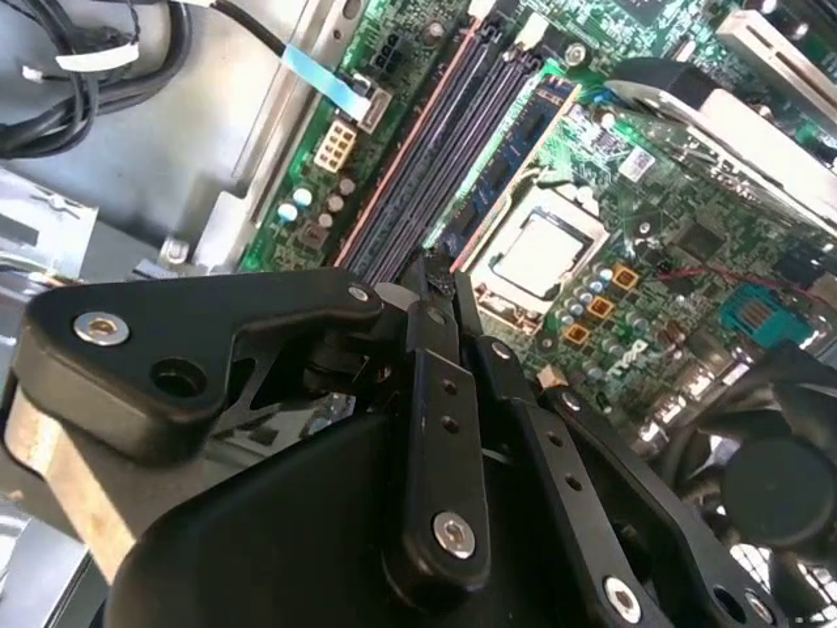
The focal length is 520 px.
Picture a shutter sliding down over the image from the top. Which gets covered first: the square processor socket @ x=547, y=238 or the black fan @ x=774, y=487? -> the square processor socket
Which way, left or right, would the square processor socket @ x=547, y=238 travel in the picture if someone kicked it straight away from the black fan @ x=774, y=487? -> left
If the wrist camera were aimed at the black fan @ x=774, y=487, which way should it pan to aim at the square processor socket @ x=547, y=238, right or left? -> left
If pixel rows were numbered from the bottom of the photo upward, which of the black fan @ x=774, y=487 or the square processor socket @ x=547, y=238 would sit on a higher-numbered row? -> the square processor socket
